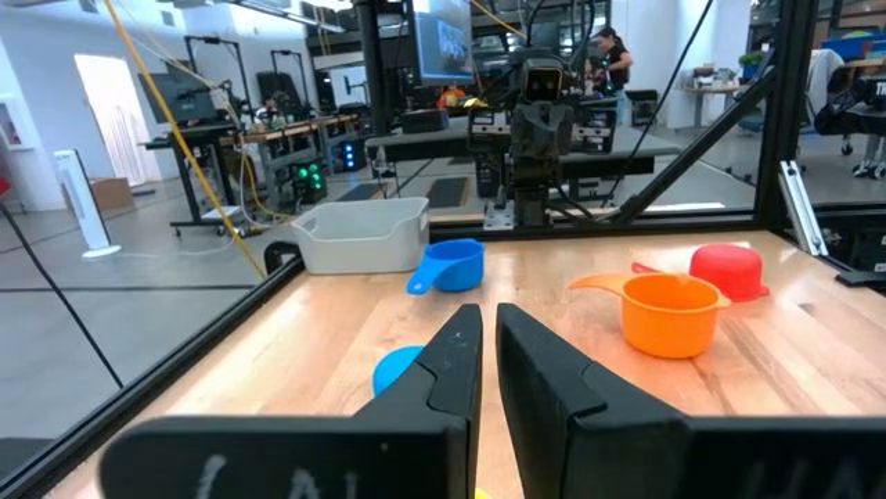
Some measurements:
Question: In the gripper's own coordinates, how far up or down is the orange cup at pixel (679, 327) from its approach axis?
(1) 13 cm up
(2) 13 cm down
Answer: (2)

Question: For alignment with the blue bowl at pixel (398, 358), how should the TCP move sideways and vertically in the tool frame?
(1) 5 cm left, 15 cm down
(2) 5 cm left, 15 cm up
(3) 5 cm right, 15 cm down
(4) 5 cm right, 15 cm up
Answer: (1)

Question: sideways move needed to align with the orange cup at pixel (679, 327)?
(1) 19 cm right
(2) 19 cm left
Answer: (1)

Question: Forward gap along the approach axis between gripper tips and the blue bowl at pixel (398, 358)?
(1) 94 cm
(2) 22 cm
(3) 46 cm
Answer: (2)

